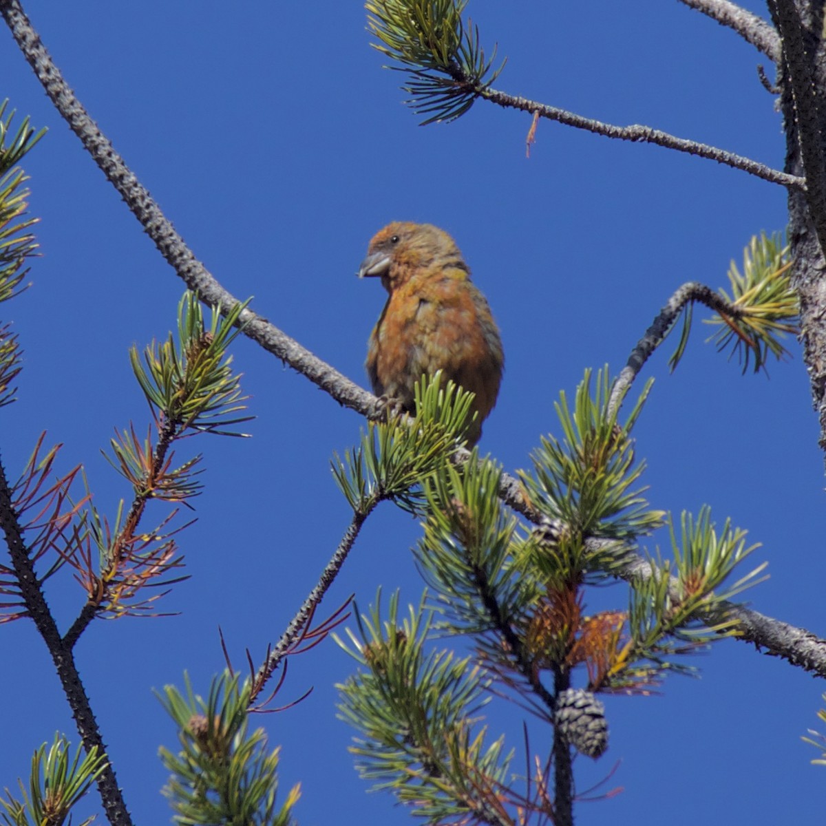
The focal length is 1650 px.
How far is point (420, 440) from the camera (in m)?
0.920
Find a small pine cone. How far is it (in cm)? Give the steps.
Position in the image: (581, 721)
Endpoints: (566, 689), (599, 755)
Span in pixels = √((599 - 566)² + (755 - 689)²) = 74 px
Actual span ≈ 3.6 cm
Distance from the camera = focal length · actual span / span in pixels = 1650 · 3.6 / 74 = 80.3 cm
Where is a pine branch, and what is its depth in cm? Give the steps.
Position in the image: (310, 603)
Endpoints: (250, 701), (374, 502)
Span in pixels = √((374 - 250)² + (701 - 502)²) = 234 px
Actual span ≈ 12.9 cm
Distance from the camera = focal length · actual span / span in pixels = 1650 · 12.9 / 234 = 91.0 cm
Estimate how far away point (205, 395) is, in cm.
88.5
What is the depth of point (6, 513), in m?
0.861
